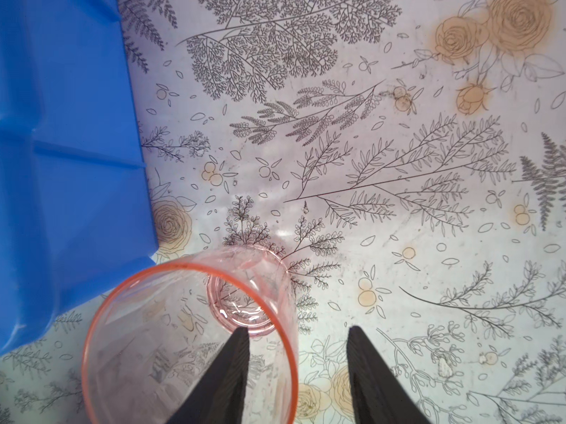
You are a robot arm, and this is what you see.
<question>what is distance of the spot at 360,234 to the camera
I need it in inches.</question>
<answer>6.6 inches</answer>
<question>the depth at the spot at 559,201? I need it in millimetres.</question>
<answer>149 millimetres</answer>
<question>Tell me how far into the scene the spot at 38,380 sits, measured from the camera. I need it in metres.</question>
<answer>0.213 metres</answer>
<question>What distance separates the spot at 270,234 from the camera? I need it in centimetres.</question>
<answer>17.8 centimetres</answer>
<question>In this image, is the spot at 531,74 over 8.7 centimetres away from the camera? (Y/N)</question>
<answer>Y</answer>
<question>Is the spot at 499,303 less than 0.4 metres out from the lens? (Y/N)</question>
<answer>Y</answer>
